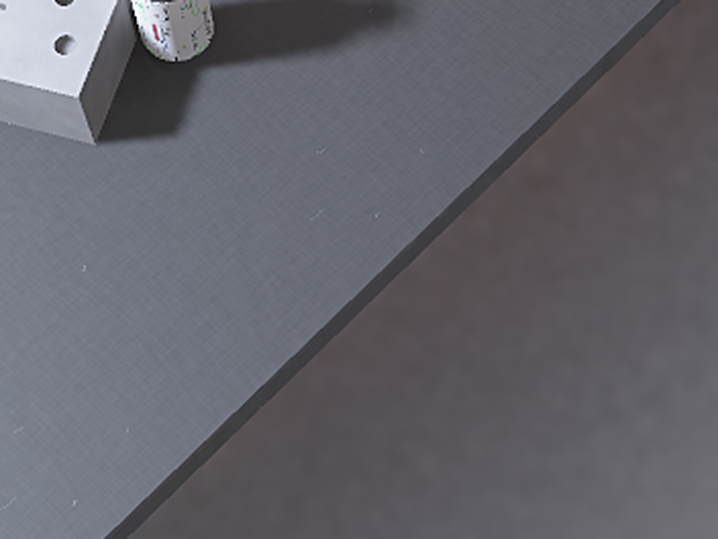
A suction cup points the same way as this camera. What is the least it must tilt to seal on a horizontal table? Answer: 24 deg
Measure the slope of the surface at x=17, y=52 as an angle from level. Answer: 0 deg
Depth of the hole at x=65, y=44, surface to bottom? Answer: 0.8 centimetres
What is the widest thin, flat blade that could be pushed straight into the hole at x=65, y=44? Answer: 1.5 centimetres
